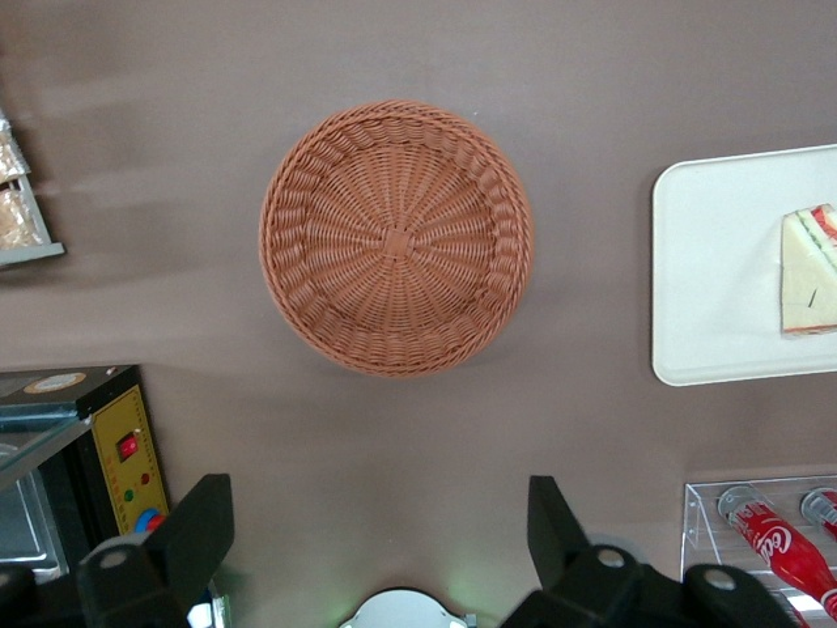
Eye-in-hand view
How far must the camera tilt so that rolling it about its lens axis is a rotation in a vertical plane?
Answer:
76 degrees
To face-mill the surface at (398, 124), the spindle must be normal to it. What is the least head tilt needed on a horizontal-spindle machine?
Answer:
27 degrees
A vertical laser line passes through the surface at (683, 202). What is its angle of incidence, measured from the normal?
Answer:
1 degree
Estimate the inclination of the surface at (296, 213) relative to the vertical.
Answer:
36 degrees
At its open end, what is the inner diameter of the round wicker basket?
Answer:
0.274 m
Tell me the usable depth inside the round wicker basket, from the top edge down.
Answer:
0.045 m
